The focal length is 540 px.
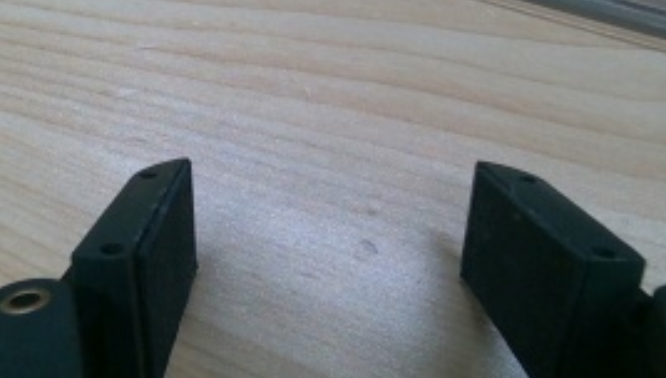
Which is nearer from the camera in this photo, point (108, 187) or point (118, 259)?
point (118, 259)

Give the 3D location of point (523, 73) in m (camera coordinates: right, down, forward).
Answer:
(0.047, -0.029, 0.138)

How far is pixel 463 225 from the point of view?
0.117m

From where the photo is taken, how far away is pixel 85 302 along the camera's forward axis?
2.53 inches

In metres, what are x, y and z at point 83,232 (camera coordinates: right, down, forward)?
(-0.052, 0.009, 0.109)

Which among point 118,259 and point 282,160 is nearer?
point 118,259

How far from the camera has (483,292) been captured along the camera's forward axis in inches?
3.82

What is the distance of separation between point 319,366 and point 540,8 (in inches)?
4.35

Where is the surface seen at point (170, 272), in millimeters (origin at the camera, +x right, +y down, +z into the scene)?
(-24, 12, 78)

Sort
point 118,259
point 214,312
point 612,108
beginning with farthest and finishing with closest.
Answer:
point 612,108
point 214,312
point 118,259

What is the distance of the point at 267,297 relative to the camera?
106 millimetres

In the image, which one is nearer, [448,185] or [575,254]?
[575,254]

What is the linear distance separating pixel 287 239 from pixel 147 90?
0.052 meters

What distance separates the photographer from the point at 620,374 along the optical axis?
0.226 feet

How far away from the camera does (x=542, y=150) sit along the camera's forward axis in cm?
12.7

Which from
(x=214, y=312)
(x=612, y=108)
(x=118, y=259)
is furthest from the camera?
(x=612, y=108)

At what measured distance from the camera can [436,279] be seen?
0.362 feet

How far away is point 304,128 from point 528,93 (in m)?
0.055

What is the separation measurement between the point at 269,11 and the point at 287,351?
89 mm

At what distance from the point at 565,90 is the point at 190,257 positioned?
0.099 m

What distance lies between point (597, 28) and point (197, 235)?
116 millimetres

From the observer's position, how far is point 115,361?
6.7 centimetres

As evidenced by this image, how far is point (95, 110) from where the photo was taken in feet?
0.406
